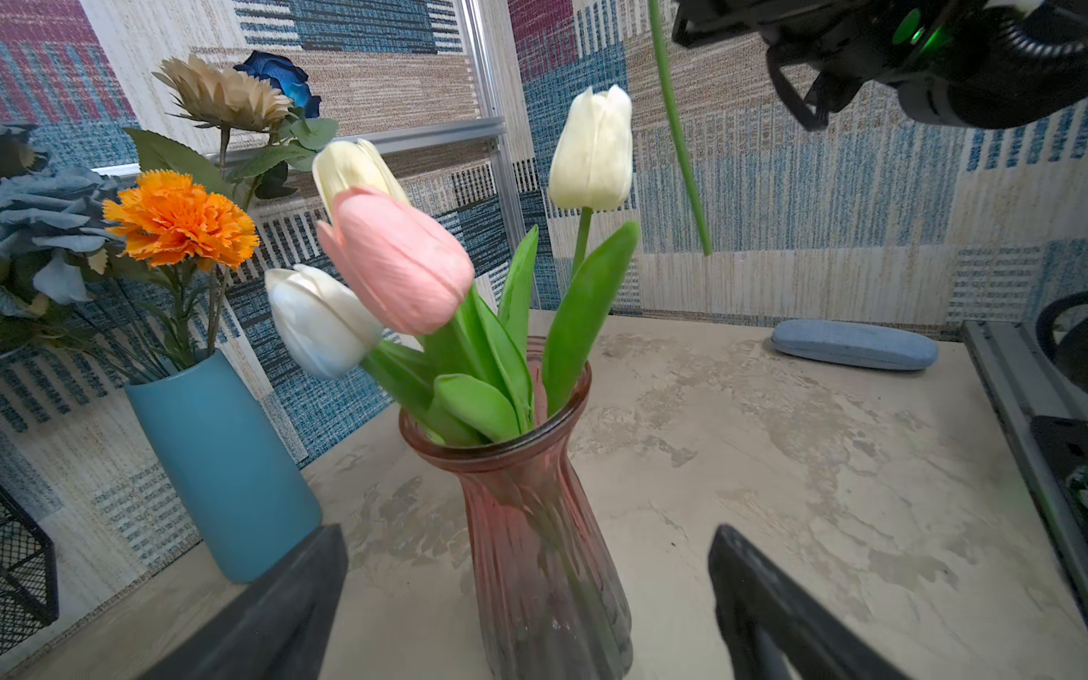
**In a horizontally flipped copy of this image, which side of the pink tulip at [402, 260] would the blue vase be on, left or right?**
right

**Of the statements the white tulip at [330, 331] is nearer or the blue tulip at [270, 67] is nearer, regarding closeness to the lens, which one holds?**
the white tulip is nearer

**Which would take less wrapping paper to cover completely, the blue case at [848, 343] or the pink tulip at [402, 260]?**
the pink tulip

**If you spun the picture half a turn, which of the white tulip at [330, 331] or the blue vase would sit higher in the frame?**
the blue vase

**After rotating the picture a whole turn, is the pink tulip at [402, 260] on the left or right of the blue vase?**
right

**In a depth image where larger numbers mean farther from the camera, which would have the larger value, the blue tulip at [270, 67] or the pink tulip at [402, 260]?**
the blue tulip

